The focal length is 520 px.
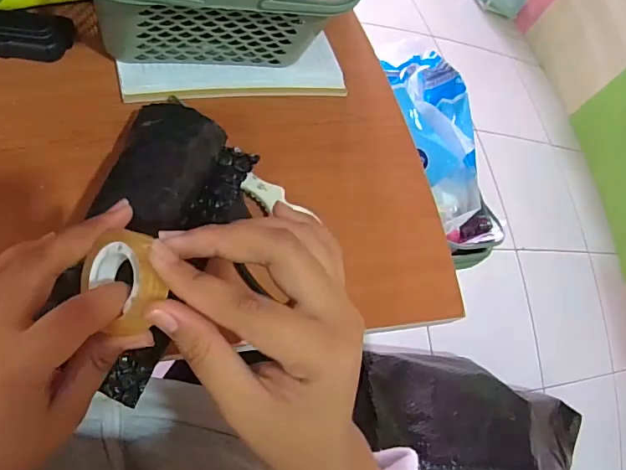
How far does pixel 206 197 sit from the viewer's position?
38.5 cm

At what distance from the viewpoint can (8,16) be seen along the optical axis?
15.10 inches

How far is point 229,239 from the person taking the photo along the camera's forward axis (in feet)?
0.71

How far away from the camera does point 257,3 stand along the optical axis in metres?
0.36

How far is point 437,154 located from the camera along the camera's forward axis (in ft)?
1.77

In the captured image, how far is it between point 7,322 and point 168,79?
0.971 feet

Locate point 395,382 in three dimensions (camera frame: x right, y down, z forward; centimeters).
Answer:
(17.1, 27.5, 98.4)

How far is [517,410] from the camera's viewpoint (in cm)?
105.5

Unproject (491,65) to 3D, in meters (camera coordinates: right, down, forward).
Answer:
(0.737, -0.670, 1.866)

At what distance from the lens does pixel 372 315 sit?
0.40m

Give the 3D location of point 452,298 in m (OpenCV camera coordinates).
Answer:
(0.126, 0.049, 0.446)

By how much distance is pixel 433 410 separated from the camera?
38.67 inches

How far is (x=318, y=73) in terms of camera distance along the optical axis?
0.48 m
